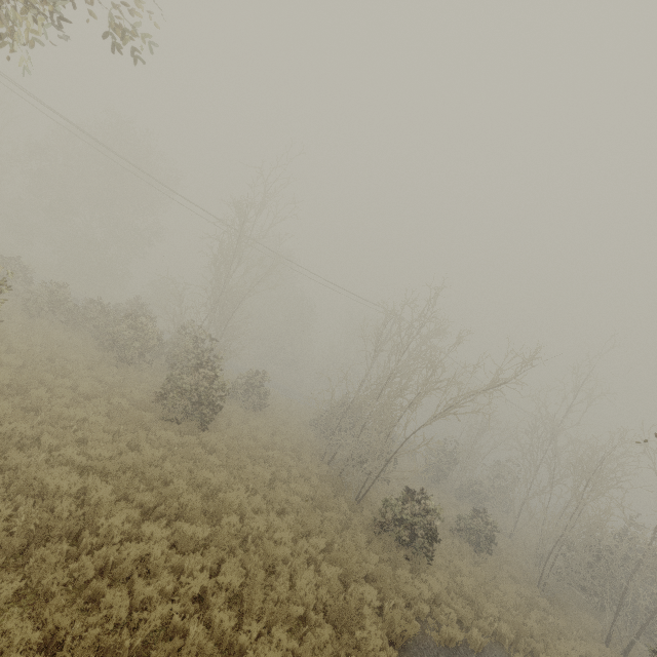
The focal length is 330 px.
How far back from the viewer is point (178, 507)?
29.1 feet

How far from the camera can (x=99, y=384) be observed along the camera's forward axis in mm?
14383

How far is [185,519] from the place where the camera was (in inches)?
344

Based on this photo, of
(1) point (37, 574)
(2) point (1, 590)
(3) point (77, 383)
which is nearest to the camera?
(2) point (1, 590)

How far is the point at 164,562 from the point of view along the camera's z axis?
275 inches

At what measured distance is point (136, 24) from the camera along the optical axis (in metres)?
5.89

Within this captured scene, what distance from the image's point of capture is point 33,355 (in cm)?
1341

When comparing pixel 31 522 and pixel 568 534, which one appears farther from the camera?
pixel 568 534

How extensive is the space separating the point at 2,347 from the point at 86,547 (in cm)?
973

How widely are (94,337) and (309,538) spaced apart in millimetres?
16975

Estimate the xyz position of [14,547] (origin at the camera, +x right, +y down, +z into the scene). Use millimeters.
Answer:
(-5366, 3750, 5621)

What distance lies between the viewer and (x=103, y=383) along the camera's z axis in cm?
1432

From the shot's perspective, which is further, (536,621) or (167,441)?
(536,621)

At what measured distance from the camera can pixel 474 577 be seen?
1345cm

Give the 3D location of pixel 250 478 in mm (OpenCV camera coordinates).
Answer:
(-2763, 5361, 11711)

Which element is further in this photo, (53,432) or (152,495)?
(53,432)

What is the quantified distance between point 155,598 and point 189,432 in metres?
8.24

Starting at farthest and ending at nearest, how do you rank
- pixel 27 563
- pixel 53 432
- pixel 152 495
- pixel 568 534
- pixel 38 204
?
pixel 38 204 → pixel 568 534 → pixel 53 432 → pixel 152 495 → pixel 27 563

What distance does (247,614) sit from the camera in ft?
21.7

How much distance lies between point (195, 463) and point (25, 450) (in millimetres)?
4606

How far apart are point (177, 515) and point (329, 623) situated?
4.50 m

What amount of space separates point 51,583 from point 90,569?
33.5 inches
